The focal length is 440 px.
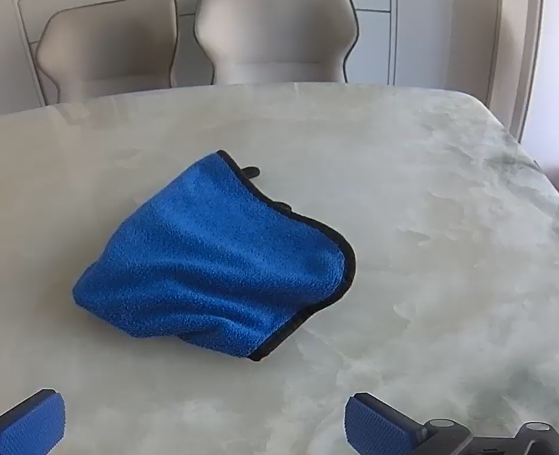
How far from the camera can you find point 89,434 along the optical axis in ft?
0.81

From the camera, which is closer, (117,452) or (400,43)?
(117,452)

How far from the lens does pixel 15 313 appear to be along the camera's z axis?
33.1 cm

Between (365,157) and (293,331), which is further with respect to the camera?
(365,157)

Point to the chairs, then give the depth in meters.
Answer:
(275,34), 1.206 meters

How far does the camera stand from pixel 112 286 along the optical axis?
1.025 feet

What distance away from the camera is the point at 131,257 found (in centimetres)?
32.2

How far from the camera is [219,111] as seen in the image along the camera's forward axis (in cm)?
65.2

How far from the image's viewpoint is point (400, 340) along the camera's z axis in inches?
12.31

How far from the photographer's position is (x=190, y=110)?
66.4 centimetres

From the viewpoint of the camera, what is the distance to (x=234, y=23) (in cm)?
118.1

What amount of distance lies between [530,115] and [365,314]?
127.3 centimetres

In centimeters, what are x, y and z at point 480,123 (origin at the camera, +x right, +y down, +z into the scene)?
(32.0, -17.1, 63.7)

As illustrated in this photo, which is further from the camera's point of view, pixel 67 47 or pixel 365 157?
pixel 67 47

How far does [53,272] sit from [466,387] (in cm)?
36.5

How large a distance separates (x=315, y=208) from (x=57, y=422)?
36.0cm

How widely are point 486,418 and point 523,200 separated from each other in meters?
0.30

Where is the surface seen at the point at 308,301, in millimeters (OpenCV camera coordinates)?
(22, 53, 317)
